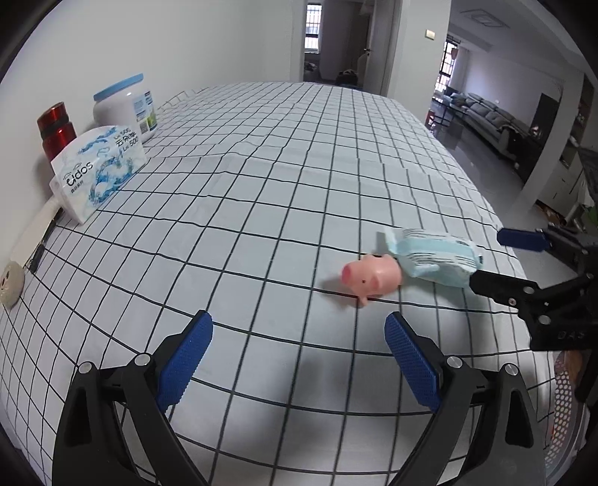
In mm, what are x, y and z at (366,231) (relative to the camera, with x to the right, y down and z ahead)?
(71, -20, 233)

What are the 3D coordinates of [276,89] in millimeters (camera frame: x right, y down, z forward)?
(-80, -558, 651)

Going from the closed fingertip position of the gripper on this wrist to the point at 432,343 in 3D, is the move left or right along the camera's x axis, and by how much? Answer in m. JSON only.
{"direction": "right", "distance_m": 0.057}

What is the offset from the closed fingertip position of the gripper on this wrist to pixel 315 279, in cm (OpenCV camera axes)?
(1.4, -1.0, 6.3)

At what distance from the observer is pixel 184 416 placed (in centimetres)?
11.4

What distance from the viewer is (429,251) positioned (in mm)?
181

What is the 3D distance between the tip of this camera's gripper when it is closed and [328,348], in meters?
0.050

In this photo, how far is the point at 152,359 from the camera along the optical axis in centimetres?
6.5

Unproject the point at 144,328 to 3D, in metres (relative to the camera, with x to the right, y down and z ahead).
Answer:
(-0.129, 0.064, 0.151)

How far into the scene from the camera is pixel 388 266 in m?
0.169

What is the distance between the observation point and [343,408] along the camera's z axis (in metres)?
0.127

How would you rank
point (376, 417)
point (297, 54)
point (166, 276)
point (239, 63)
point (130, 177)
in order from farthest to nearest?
point (297, 54)
point (239, 63)
point (130, 177)
point (166, 276)
point (376, 417)

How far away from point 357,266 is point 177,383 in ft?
0.459

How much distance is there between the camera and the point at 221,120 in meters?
0.430

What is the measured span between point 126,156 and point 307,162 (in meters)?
0.287

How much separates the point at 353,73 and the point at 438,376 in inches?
158.75

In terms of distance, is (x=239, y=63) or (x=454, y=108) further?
(x=454, y=108)

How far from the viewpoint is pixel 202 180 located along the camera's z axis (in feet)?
0.911

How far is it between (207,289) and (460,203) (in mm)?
349

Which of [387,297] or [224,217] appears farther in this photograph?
[224,217]

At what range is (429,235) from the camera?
19.6 cm

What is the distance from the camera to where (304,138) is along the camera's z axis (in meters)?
0.369

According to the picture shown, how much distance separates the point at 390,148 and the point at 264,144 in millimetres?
230

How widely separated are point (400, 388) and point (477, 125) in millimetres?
5301

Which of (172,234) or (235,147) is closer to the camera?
(172,234)

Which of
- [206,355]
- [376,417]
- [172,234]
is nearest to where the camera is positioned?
[376,417]

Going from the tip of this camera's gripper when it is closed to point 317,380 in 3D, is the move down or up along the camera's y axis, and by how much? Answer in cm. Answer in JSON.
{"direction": "down", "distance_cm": 5.6}
